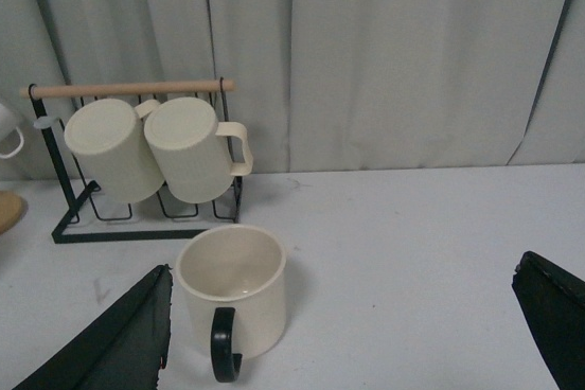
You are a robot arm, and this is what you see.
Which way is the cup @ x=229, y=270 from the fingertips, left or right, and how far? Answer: 0.072 m to the left
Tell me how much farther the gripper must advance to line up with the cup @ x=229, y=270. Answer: about 0.243 m
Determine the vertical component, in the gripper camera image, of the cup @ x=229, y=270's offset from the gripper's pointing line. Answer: 0.229 m down
